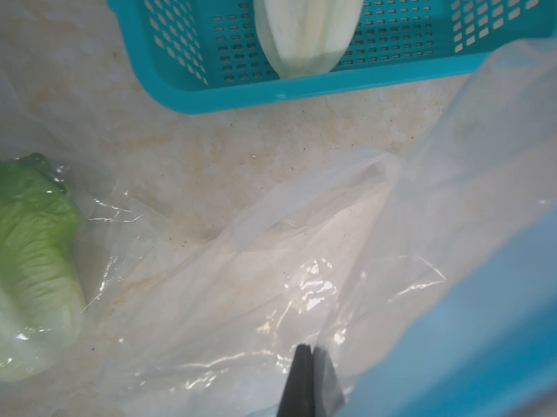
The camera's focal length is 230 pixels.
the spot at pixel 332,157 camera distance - 28cm
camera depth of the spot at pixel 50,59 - 25cm
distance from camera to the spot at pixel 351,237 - 29cm
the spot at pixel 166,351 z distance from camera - 28cm
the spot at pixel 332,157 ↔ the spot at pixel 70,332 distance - 30cm
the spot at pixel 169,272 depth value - 28cm
